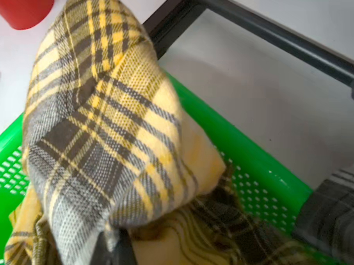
**Question:** Measure the yellow-black plaid shirt @ (x=103, y=104) to the spot at (x=127, y=102), straight line.
**Answer:** 1.1cm

**Question:** From this vantage point, how far off is the yellow-black plaid shirt @ (x=103, y=104)?
A. 10.9cm
B. 23.8cm
C. 5.0cm
**Answer:** A

**Question:** I'd like the distance from the camera to the spot at (x=108, y=79).
A. 53.7cm
B. 11.3cm
C. 24.6cm
D. 117.0cm
**Answer:** B

